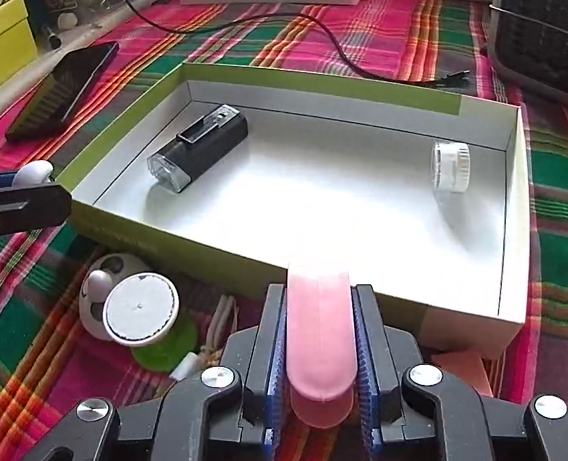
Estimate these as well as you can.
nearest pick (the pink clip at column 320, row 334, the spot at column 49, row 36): the pink clip at column 320, row 334
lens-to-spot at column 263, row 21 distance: 417 mm
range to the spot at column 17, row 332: 190 mm
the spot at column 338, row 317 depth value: 105 mm
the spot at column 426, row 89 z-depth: 227 mm
